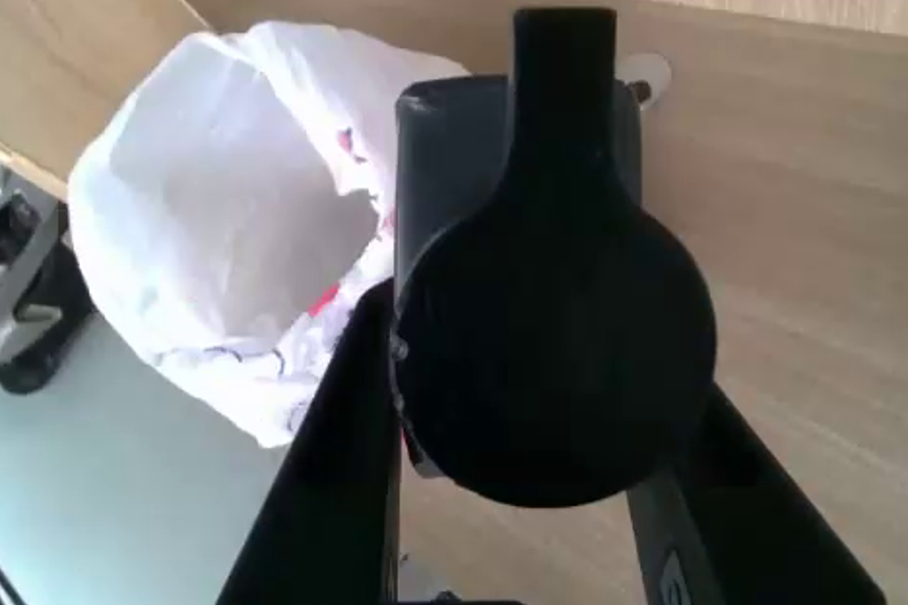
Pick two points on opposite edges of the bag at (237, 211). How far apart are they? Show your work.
Physical size ≈ 28.7 cm
Edges: (147, 361), (347, 31)
Size in the image = √((347 − 147)² + (361 − 31)²) = 386 px
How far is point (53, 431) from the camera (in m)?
1.813
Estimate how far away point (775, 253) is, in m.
0.422
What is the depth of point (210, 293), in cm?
54.3
